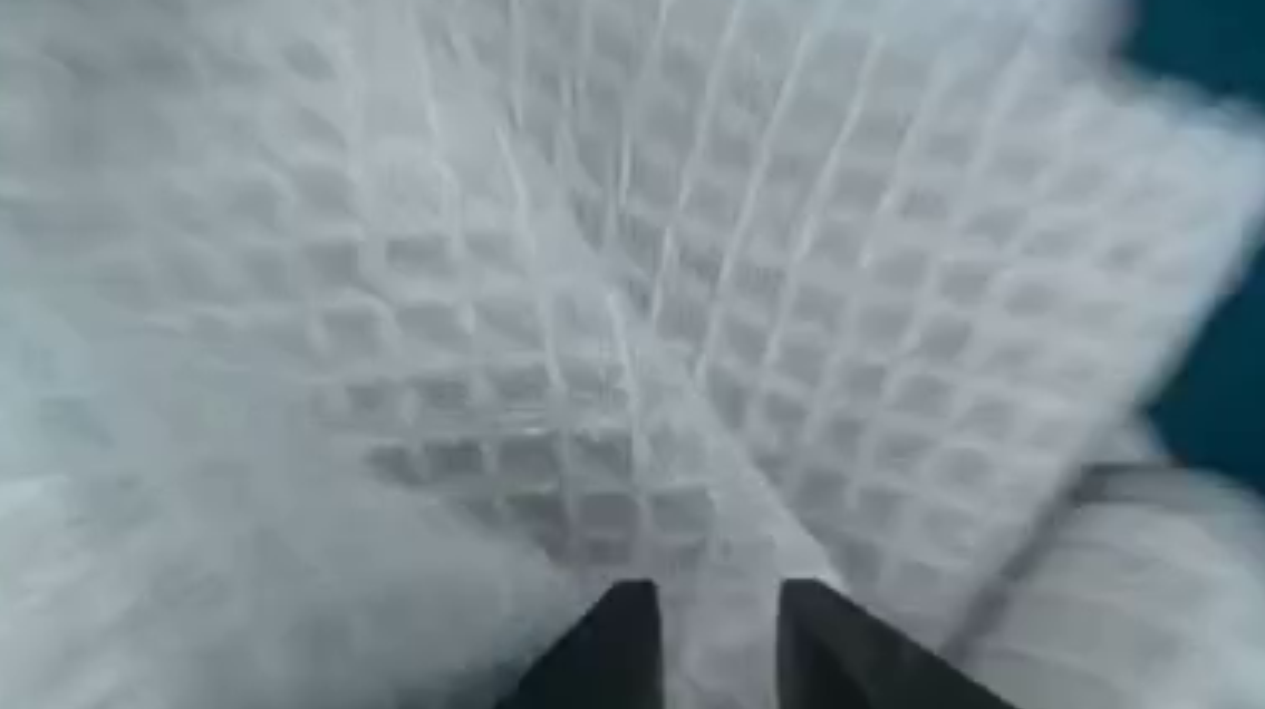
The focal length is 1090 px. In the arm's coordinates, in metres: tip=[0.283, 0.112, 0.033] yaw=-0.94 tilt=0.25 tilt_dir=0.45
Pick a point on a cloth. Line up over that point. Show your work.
Cloth: at (306, 249)
Where the gripper would land: (692, 581)
Gap right in the image ≈ -0.042 m
Gap up in the image ≈ 0.037 m
Image right, in the arm's axes = (cos(yaw), sin(yaw)) = (cos(-0.94), sin(-0.94)) = (0.590, -0.808)
Image up, in the arm's axes = (-sin(yaw), cos(yaw)) = (0.808, 0.590)
Move = gap right × image right + gap up × image up = -0.042 × (0.590, -0.808) + 0.037 × (0.808, 0.590) = (0.005, 0.056) m
New position = tip + move = (0.283, 0.112) + (0.005, 0.056) = (0.288, 0.168) m
Length of the move = √(0.005² + 0.056²) = 0.056 m
Lined up before moving (within 0.02 m)? 0.056 ≥ 0.02, so no
